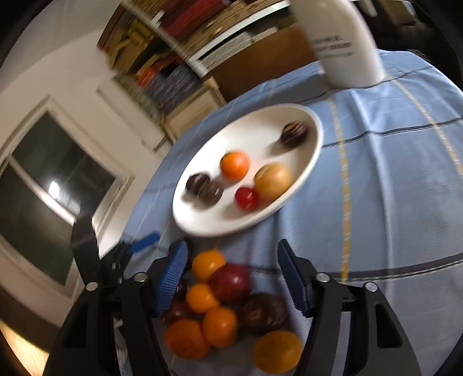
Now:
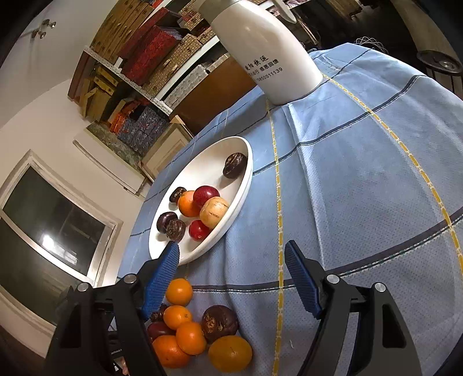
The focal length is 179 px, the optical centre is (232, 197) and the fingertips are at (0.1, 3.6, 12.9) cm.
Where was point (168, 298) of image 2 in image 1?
[196, 273]
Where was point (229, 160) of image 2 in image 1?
[290, 128]
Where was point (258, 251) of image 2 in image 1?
[319, 235]
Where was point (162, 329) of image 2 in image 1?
[183, 311]
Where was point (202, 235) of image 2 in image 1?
[252, 204]
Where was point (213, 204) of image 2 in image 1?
[276, 171]
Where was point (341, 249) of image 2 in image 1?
[408, 249]
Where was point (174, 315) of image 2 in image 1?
[201, 295]
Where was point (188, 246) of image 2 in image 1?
[224, 213]
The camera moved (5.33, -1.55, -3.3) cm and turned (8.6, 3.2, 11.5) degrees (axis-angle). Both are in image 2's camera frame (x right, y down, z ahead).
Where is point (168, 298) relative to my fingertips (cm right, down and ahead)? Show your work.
Same point in image 1: (196, 273)
Lens distortion: too large to triangulate
Depth ~ 19.2 cm
Right of the camera ~ -8.3 cm
Down from the camera ~ 13.1 cm
From the fingertips = (right, down, depth) - fingertips = (-8.3, 13.1, 19.2) - (0.1, 3.6, 12.9) = (-8.4, 9.5, 6.3) cm
Is that point where the fingertips would close? no
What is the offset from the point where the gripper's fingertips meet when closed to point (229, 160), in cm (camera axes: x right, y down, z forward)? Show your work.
Same point in image 1: (290, 128)
Lens distortion: too large to triangulate
Depth ~ 26.9 cm
Right of the camera = (x - centre x) * depth / focal length = (229 - 232) * 26.9 / 179 = -0.5 cm
Down from the camera = (y - centre y) * depth / focal length = (160 - 197) * 26.9 / 179 = -5.6 cm
From the fingertips = (right, down, depth) - fingertips = (-0.5, -5.6, 26.9) - (0.1, 3.6, 12.9) = (-0.6, -9.2, 14.0) cm
Is that point where the fingertips would close? no
